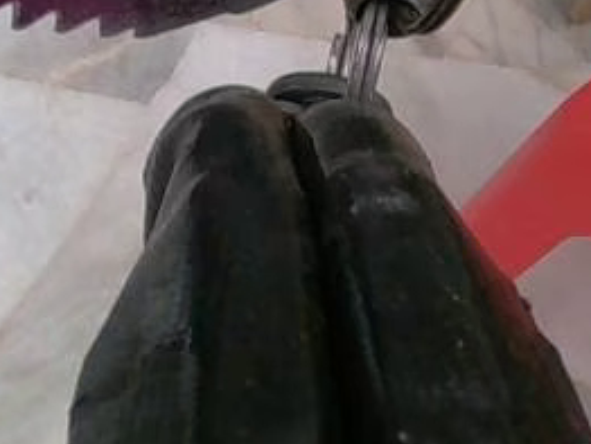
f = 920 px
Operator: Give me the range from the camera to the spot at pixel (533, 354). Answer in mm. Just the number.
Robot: 66
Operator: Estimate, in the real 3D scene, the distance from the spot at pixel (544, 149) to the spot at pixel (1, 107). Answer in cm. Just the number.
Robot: 60.2
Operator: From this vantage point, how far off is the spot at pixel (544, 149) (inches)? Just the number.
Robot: 20.9
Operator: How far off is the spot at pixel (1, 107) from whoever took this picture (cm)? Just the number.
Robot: 92.3
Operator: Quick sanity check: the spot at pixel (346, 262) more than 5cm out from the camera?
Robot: Yes.
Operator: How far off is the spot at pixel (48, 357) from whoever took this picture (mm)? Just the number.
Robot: 811
